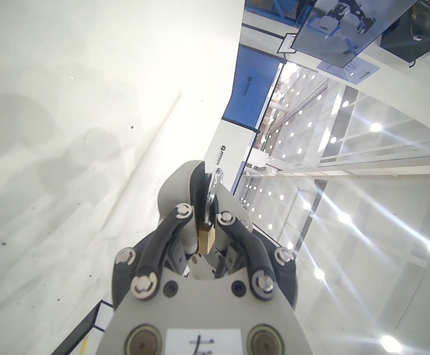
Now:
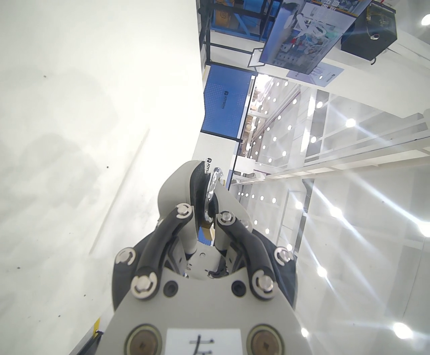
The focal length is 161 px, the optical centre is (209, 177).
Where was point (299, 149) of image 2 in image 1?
[316, 148]
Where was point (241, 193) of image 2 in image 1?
[249, 186]
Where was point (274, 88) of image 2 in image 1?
[299, 81]
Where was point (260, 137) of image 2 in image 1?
[277, 131]
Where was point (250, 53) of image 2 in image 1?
[282, 38]
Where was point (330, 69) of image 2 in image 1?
[365, 66]
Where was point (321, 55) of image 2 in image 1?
[359, 49]
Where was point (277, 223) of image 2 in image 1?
[282, 220]
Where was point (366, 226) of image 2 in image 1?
[373, 236]
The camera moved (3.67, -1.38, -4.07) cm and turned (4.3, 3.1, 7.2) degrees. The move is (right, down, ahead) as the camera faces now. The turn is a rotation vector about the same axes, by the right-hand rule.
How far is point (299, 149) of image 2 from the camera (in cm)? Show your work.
Match in image 1: (316, 148)
Lens distortion: small
With the camera's turn undone = (316, 148) rotated by (-4.3, -3.1, -7.2) degrees = (299, 149)
Disparity in x = 299 - 299 = 0 px, too small to triangulate
Depth by eye: about 642.3 cm
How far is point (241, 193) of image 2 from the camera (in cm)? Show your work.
Match in image 1: (249, 186)
Lens distortion: small
With the camera's turn undone = (249, 186) rotated by (-4.3, -3.1, -7.2) degrees = (242, 193)
Disparity in x = 242 - 241 = 1 px, too small to triangulate
Depth by eye: about 937.8 cm
